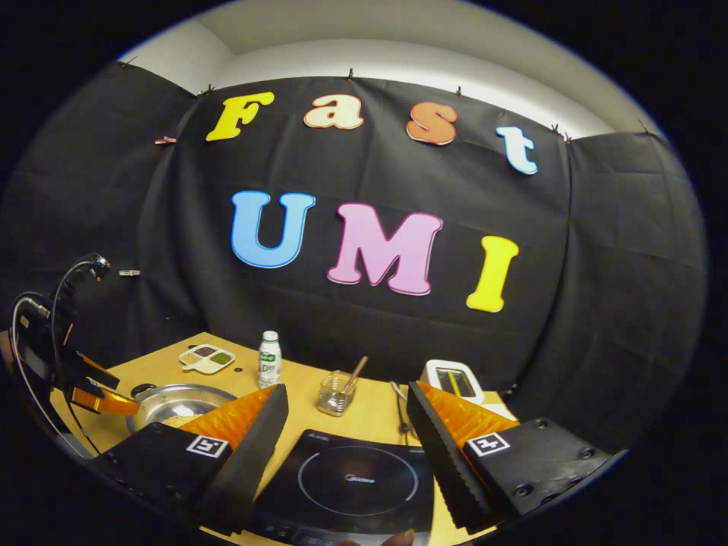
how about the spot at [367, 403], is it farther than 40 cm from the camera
yes
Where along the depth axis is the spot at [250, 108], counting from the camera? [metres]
0.803 m
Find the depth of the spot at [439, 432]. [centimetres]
8.4 cm
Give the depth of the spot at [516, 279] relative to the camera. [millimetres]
843 mm
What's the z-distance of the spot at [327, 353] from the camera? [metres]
0.900 m
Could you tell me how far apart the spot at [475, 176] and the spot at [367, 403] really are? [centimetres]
98.4 cm
